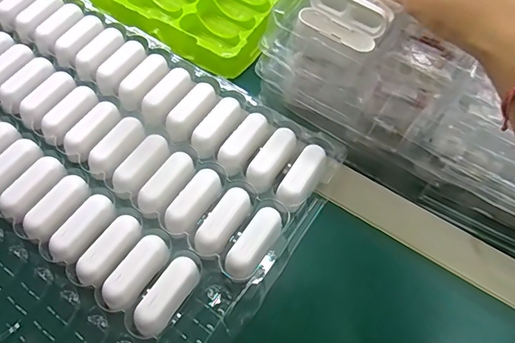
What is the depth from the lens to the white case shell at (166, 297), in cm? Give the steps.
Edge pixels: (192, 260), (139, 333)
Actual size parallel to the image plane ≈ 7.0 cm
Apparent size = √((192 − 139)² + (333 − 260)²) = 90 px
Focal length ≈ 440 px
Distance from the camera = focal length × actual size ÷ apparent size = 440 × 7.0 ÷ 90 = 34.2 cm
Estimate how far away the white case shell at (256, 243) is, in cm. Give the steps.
Edge pixels: (276, 210), (230, 277)
Actual size parallel to the image plane ≈ 6.7 cm
Apparent size = √((276 − 230)² + (277 − 210)²) = 81 px
Distance from the camera = focal length × actual size ÷ apparent size = 440 × 6.7 ÷ 81 = 36.4 cm
